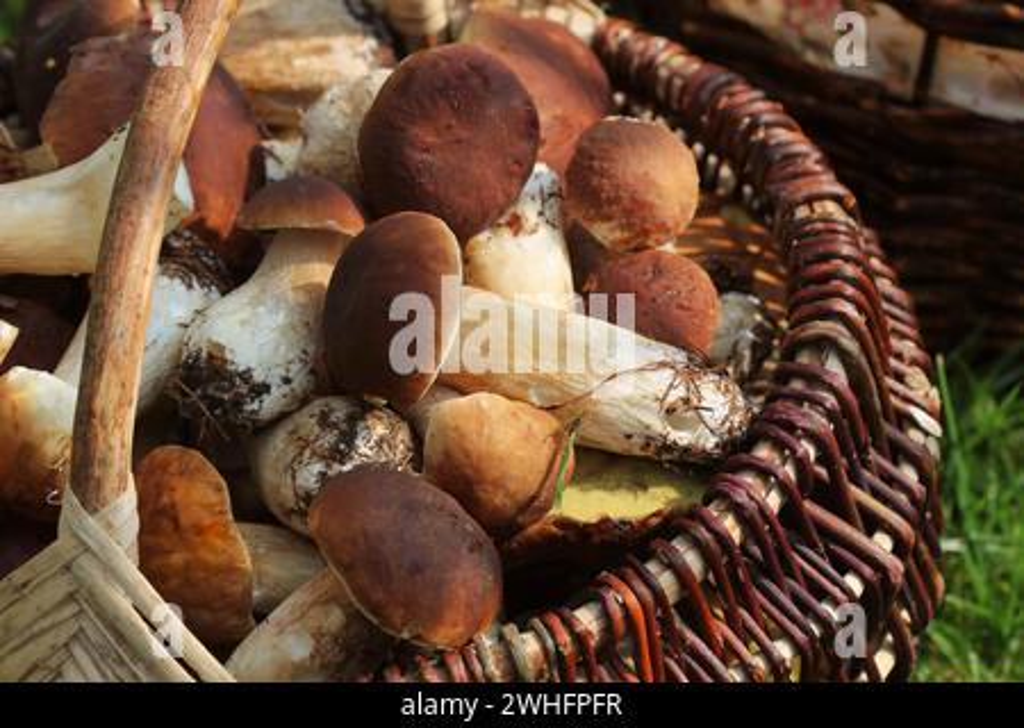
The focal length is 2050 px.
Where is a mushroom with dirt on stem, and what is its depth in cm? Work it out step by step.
Location: (515, 349)
Opposite edges: (333, 285), (742, 431)
Size in the image = √((742 - 333)² + (431 - 285)²) = 434 px
True size ≈ 15.6 cm
Depth = focal length · true size / size in the image = 2050 · 15.6 / 434 = 73.7 cm
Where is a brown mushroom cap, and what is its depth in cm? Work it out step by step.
Location: (117, 103)
Opposite edges: (67, 76), (253, 178)
Size in the image = √((253 - 67)² + (178 - 76)²) = 212 px
True size ≈ 8.2 cm
Depth = focal length · true size / size in the image = 2050 · 8.2 / 212 = 79.3 cm
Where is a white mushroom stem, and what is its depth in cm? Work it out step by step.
Location: (597, 378)
Opposite edges: (460, 331), (742, 431)
Size in the image = √((742 - 460)² + (431 - 331)²) = 299 px
True size ≈ 10.8 cm
Depth = focal length · true size / size in the image = 2050 · 10.8 / 299 = 74.0 cm
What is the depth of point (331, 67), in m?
0.870
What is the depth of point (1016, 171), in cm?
91.6
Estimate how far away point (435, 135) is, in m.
0.758
